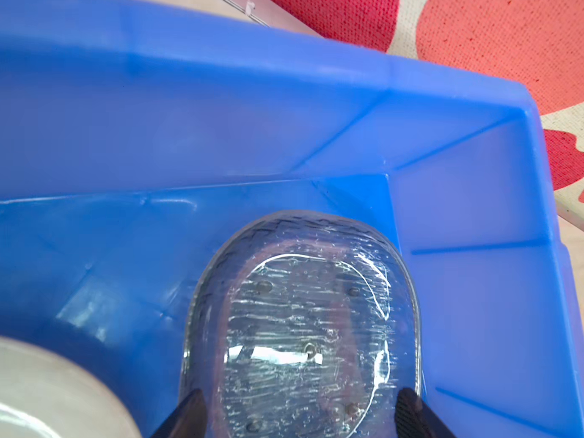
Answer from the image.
Q1. Does the left side of the frame lie nearer to the blue plastic bin at pixel (197, 123) than the right side does?
(A) yes
(B) no
A1. (A) yes

Q2. For someone looking through this camera's viewfinder, is the blue plastic bin at pixel (197, 123) on their right or left?
(A) left
(B) right
A2. (A) left

